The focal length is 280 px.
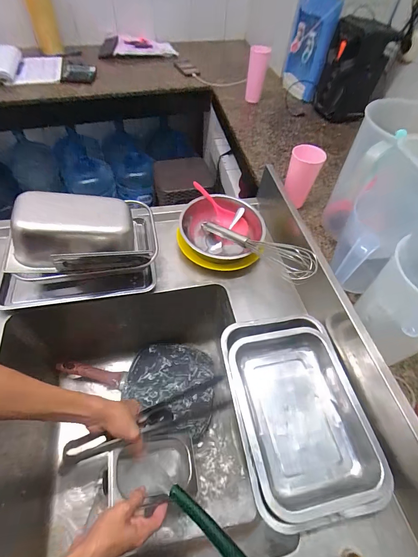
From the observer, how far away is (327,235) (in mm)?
724

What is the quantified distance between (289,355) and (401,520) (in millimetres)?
272

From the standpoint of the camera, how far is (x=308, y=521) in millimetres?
368

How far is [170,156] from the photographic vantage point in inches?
69.94

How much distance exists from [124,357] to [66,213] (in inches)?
18.21

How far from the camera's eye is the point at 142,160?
162.4cm

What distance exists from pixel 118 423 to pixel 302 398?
1.068 feet

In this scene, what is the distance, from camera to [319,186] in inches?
33.59

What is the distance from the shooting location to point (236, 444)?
71.8 cm

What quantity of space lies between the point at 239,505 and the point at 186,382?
0.295m

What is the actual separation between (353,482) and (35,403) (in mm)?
476

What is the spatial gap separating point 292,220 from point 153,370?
0.575 metres

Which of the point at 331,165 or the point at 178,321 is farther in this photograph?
the point at 331,165

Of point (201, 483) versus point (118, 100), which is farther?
point (118, 100)

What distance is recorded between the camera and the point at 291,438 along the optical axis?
18.40 inches

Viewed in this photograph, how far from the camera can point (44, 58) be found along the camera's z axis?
1.299m

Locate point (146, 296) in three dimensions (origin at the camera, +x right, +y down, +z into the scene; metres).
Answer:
(-0.164, 0.047, 0.728)

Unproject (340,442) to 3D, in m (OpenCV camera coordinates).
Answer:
(0.218, 0.272, 0.462)

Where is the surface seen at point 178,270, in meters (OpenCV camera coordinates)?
(-0.072, -0.019, 0.667)

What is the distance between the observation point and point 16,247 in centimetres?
53.5

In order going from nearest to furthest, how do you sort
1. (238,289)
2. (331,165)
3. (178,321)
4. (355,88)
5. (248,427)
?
(248,427) → (238,289) → (178,321) → (331,165) → (355,88)

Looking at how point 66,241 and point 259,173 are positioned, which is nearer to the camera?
point 66,241

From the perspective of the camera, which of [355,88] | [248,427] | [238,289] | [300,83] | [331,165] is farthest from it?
[300,83]
